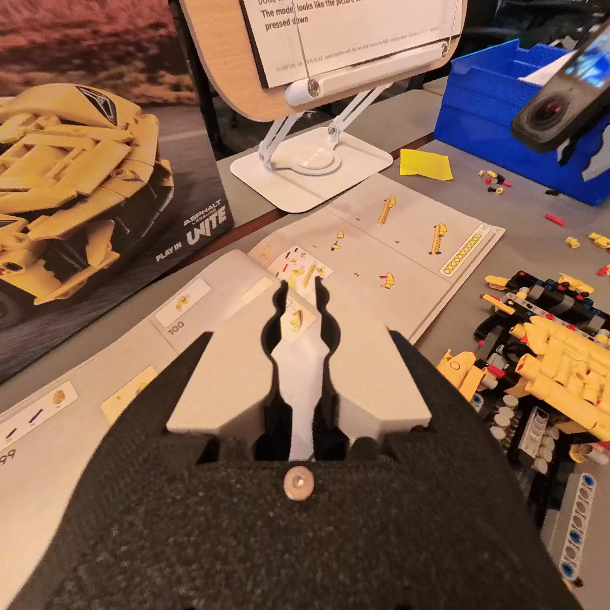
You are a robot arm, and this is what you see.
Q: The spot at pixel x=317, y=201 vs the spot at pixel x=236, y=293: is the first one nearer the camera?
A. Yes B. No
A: B.
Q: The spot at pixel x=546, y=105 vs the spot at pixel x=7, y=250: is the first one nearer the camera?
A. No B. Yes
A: A.
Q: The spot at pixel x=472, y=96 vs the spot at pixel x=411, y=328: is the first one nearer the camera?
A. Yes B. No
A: B.
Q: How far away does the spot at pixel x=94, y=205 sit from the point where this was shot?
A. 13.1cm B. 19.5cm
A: B.
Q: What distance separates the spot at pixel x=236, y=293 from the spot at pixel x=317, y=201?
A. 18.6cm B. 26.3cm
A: A.
